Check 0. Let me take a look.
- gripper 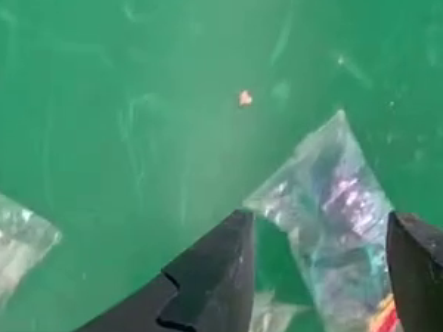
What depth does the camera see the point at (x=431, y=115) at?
14.3 cm
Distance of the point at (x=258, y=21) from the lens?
15.2 cm
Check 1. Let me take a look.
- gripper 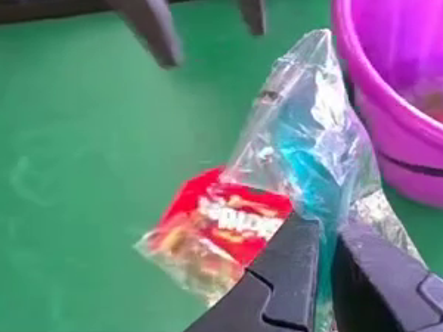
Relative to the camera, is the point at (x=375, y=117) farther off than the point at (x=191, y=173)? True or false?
false
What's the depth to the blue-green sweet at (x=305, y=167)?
10.4 cm
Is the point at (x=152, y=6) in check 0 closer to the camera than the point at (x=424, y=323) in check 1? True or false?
false
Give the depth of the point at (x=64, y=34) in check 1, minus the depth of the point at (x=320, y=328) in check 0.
27.6 cm
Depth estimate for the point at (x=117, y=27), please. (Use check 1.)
41.3 cm
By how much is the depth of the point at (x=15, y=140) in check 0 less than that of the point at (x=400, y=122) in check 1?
3.6 cm
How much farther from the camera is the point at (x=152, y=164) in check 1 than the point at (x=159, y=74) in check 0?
19.7 cm
